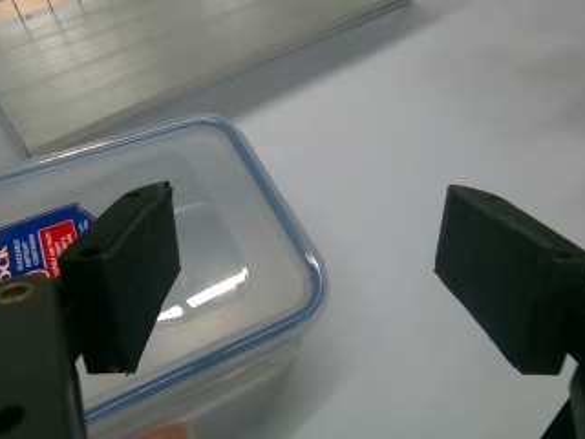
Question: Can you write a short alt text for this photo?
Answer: Black gripper fingers in front of a clear plastic box with a blue-edged lid on a pale surface.

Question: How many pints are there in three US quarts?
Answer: There are six US pints in three US quarts.

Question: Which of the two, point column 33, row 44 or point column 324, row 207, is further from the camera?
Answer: It would be point column 33, row 44.

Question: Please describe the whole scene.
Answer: Two black gripper fingers reach in from the left and right edges over a pale grey-white surface. On the left is a clear plastic box with a blue rim and a blue and red label, partly hidden by one of the fingers. Behind it, a flat greyish panel runs across the top left corner.

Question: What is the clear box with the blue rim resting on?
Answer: It is resting on a plain, pale grey-white surface.

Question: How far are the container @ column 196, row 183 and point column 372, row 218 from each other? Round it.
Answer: About 12 cm.

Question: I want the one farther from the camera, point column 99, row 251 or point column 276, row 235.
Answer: It's point column 276, row 235.

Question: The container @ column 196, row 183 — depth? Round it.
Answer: It's about 18 cm away.

